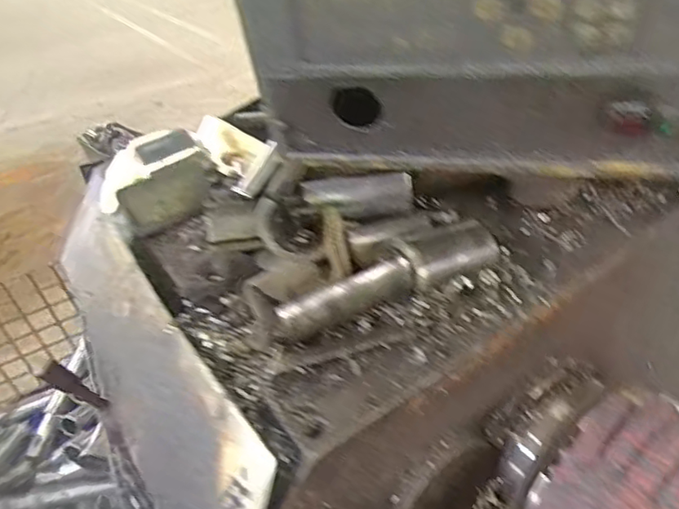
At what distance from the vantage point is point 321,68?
473 mm

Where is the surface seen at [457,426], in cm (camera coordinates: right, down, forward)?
(9.5, 13.7, 46.3)

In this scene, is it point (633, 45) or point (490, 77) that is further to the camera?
point (490, 77)

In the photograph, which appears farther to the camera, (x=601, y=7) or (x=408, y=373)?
(x=408, y=373)

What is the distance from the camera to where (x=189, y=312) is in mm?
537

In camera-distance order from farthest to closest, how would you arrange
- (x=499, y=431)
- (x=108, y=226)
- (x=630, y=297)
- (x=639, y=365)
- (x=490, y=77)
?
1. (x=108, y=226)
2. (x=639, y=365)
3. (x=630, y=297)
4. (x=499, y=431)
5. (x=490, y=77)

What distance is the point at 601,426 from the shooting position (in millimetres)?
406

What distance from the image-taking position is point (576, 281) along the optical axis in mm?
491

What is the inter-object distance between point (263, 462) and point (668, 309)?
1.535 ft

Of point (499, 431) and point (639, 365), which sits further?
point (639, 365)

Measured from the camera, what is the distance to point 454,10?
0.41 m

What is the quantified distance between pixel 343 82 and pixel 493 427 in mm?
309

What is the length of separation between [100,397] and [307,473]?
0.36 meters

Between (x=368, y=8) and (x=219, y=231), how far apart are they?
27.4 centimetres

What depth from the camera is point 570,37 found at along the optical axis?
15.14 inches

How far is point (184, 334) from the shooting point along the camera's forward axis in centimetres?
50.7

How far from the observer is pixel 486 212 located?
23.71 inches

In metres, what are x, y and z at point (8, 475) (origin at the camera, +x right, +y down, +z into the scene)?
(-0.676, 0.465, 1.398)

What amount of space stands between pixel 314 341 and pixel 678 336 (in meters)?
0.45

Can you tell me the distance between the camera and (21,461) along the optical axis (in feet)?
4.59

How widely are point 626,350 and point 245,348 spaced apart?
15.66 inches

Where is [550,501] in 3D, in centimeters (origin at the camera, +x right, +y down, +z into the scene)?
(14.9, 17.5, 39.8)

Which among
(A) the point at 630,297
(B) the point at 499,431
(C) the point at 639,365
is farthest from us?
(C) the point at 639,365
